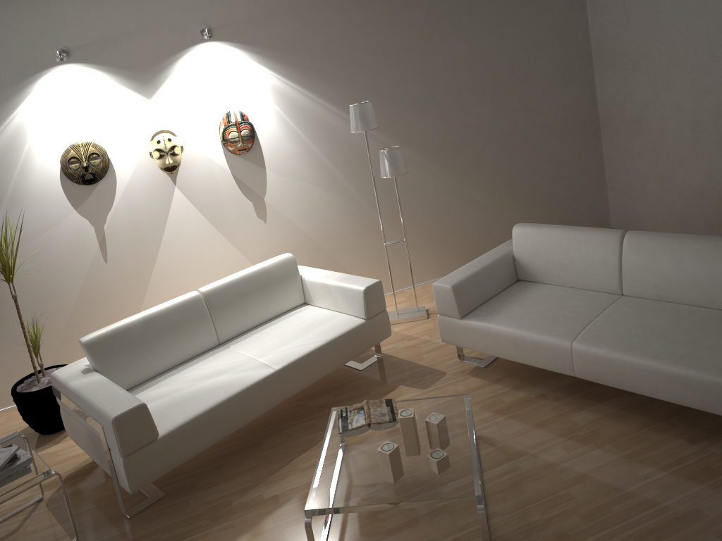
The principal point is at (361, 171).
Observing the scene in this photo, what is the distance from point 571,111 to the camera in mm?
5622

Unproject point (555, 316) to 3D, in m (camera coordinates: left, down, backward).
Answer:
(-1.06, 0.79, -3.38)

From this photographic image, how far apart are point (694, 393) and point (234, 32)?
3.66 meters

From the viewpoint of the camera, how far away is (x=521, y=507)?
2589 mm

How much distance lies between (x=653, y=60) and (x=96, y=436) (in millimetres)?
4680

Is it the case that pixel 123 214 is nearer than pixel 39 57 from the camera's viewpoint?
No

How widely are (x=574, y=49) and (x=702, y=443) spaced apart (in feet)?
12.0

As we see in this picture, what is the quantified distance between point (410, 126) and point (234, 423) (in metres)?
2.78

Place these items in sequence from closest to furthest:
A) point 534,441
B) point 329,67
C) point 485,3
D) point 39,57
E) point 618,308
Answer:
point 534,441, point 618,308, point 39,57, point 329,67, point 485,3

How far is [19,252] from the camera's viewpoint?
430 cm

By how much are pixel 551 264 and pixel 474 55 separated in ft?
7.02

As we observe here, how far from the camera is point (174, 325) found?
3.65 metres

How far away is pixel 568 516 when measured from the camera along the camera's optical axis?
250 cm

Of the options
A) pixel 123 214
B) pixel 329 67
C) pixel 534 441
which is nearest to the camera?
pixel 534 441

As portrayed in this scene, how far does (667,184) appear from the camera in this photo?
202 inches

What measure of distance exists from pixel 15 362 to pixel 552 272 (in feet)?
12.2

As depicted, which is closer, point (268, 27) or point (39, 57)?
point (39, 57)

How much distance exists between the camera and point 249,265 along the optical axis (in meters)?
4.82

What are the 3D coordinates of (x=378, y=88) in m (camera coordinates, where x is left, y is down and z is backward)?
(-0.15, -0.68, -5.01)

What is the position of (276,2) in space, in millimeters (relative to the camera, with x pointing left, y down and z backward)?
(644, -1285, -4679)

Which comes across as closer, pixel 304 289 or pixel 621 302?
pixel 621 302

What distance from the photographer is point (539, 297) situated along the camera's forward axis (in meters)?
3.66

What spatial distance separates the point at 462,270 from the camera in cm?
382
